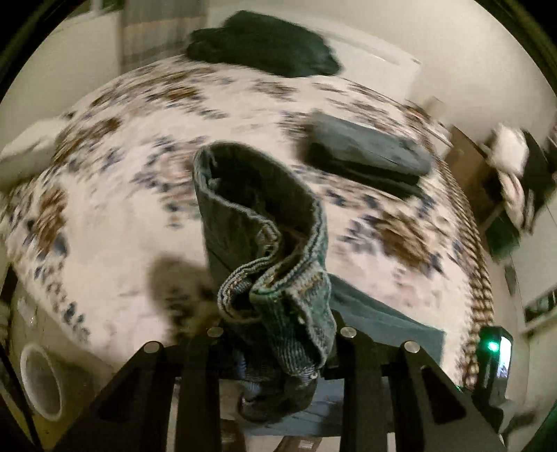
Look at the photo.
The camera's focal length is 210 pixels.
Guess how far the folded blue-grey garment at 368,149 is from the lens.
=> The camera sees the folded blue-grey garment at 368,149 at a depth of 41.1 centimeters.
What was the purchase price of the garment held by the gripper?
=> The photo cannot show that.
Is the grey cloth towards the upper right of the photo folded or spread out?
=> Folded.
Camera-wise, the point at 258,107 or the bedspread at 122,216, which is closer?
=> Of the point at 258,107 and the bedspread at 122,216, the camera is closer to the bedspread at 122,216.
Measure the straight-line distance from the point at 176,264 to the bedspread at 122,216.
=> Measured point to point, the point at 176,264 and the bedspread at 122,216 are 14.2 centimeters apart.
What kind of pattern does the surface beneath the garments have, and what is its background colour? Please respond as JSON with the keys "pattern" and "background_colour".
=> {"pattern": "floral", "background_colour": "cream"}
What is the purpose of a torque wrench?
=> A torque wrench is used to tighten a fastener to a specified torque.
